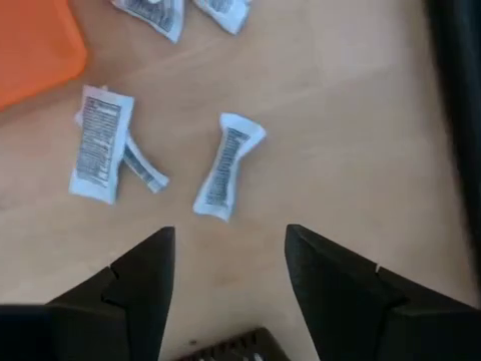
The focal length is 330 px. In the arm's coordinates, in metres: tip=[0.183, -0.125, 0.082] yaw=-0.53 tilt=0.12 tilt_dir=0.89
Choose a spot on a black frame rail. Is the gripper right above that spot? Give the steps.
Black frame rail: pixel (463, 119)
Going straight down, the gripper lands at: (212, 179)
Offset right in the image ≈ 0.142 m
Offset up in the image ≈ 0.036 m
Image right, in the arm's axes = (cos(yaw), sin(yaw)) = (cos(-0.53), sin(-0.53)) = (0.863, -0.506)
Image up, in the arm's axes = (-sin(yaw), cos(yaw)) = (0.506, 0.863)
Move = offset right * image right + offset up * image up = 0.142 * (0.863, -0.506) + 0.036 * (0.506, 0.863) = (0.141, -0.041) m
Target = tip + move = (0.183, -0.125) + (0.141, -0.041) = (0.324, -0.166) m
Distance to move = sqrt(0.141^2 + (-0.041)^2) = 0.147 m
Lined up (within 0.02 m)? 0.147 >= 0.02, so no
